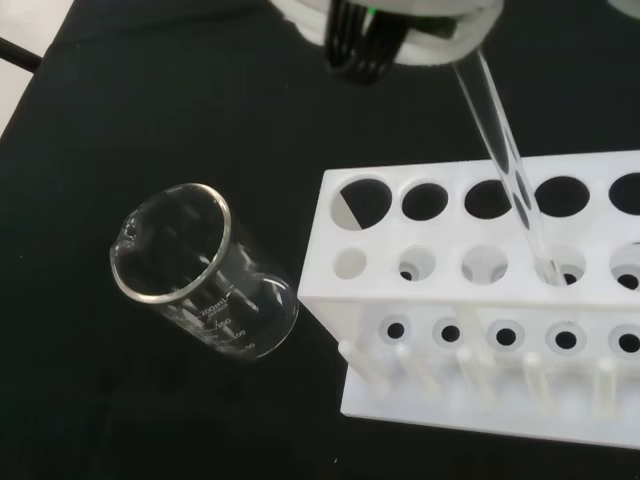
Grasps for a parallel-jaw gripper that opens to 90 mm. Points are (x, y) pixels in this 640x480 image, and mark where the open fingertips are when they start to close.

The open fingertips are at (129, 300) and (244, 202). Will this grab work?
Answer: Yes

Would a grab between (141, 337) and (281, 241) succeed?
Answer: Yes

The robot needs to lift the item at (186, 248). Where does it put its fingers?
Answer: [[139, 328], [254, 205]]

